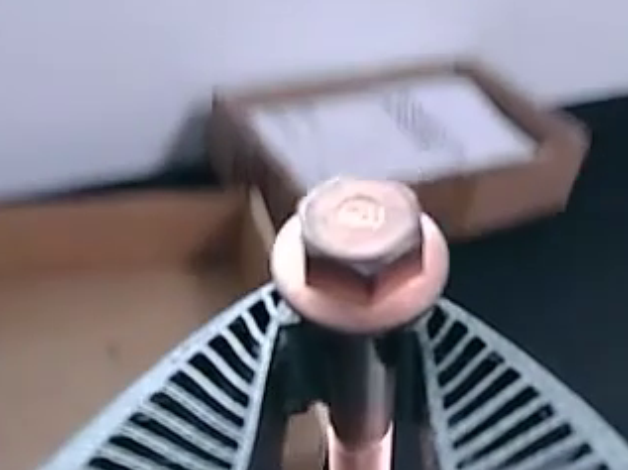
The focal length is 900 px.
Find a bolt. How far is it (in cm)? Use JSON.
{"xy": [359, 225], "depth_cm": 10.6}
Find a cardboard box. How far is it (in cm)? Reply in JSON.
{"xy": [496, 199], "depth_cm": 59.4}
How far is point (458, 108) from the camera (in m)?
0.665
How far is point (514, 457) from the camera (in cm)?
9.1
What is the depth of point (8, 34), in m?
0.500
